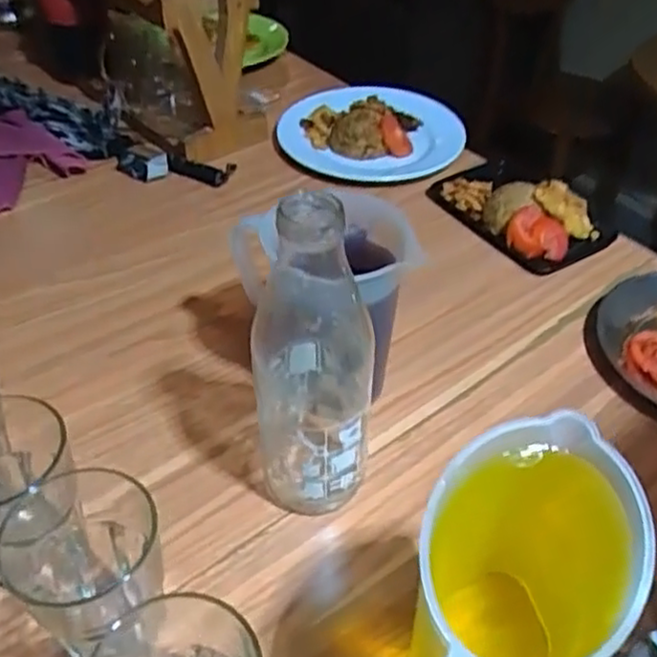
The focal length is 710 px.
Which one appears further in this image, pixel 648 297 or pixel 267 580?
pixel 648 297

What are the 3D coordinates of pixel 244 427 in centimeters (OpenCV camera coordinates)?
(-7.5, 8.8, 63.6)

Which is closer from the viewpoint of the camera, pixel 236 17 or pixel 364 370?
pixel 364 370

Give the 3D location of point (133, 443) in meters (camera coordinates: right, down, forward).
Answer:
(-0.170, 0.100, 0.623)

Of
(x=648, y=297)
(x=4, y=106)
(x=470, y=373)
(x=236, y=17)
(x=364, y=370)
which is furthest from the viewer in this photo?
(x=4, y=106)

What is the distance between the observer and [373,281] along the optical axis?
536 millimetres

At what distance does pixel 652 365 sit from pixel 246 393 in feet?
1.291

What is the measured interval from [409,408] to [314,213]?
0.906 feet

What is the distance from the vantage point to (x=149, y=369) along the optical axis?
69.0 centimetres

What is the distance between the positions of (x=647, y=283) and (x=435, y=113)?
426mm

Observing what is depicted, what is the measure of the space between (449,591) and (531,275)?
1.453ft

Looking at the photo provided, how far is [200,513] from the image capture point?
0.570 meters

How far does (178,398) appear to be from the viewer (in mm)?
661

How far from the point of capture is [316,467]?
516mm

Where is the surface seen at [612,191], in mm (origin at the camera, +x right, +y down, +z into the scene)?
(1054, -507, 2615)

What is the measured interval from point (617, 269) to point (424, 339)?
26.1 centimetres

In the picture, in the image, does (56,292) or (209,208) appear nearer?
(56,292)

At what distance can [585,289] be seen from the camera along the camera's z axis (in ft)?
2.573

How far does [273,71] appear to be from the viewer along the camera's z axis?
1.168 m

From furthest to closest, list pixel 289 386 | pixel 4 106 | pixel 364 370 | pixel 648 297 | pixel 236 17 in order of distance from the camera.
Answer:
pixel 4 106 > pixel 236 17 > pixel 648 297 > pixel 289 386 > pixel 364 370

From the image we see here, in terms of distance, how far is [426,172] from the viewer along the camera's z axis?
944mm

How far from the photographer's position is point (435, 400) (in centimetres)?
66.2

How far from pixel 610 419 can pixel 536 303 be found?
16.8cm
